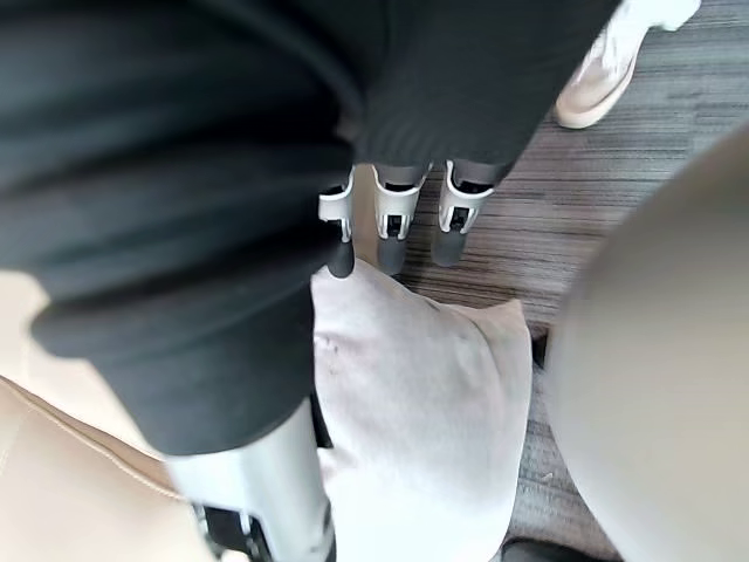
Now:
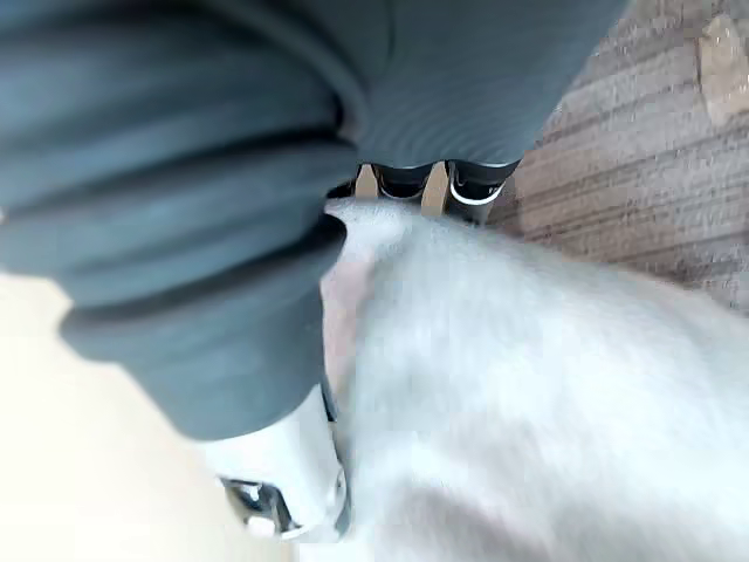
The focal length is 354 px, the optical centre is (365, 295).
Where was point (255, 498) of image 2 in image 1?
on the gripper
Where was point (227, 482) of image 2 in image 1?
on the gripper
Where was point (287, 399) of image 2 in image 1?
on the gripper
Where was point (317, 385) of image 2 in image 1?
on the gripper
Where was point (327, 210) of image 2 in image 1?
on the gripper
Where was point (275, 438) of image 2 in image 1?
on the gripper
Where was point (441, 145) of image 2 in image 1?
on the gripper
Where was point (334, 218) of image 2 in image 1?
on the gripper
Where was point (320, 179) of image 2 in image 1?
on the gripper
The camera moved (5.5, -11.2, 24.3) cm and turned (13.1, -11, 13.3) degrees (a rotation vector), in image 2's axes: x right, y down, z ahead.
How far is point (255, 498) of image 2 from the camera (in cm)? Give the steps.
Same point in image 1: it moves with the camera, so can't triangulate
Depth by eye ~ 7.8 cm
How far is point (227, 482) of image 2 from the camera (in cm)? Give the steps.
Same point in image 1: it moves with the camera, so can't triangulate
Depth by eye ~ 7.4 cm
